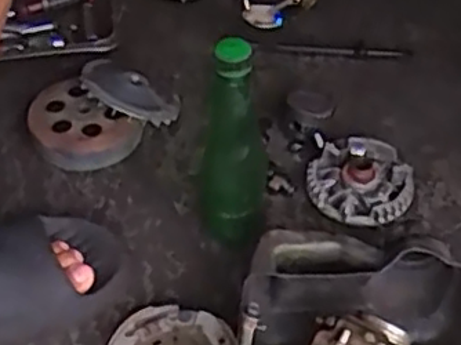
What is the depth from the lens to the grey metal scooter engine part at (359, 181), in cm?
78.2
